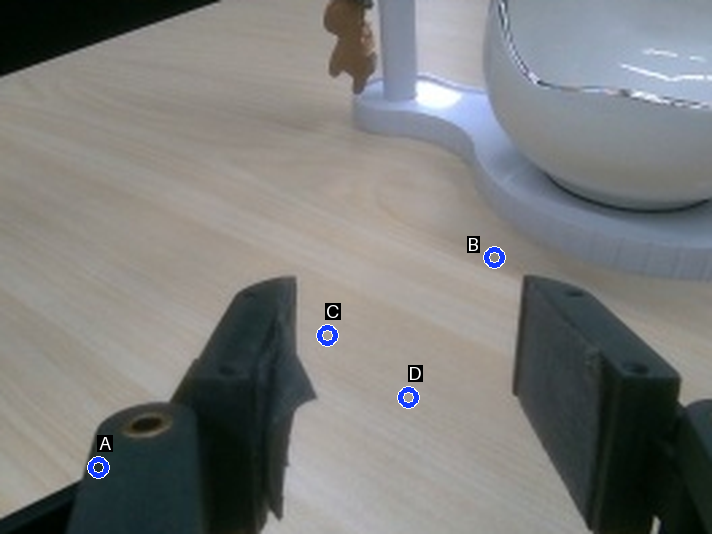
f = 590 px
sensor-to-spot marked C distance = 22 centimetres
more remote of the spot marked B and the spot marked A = the spot marked B
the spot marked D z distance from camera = 19 centimetres
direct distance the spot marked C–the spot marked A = 16 centimetres
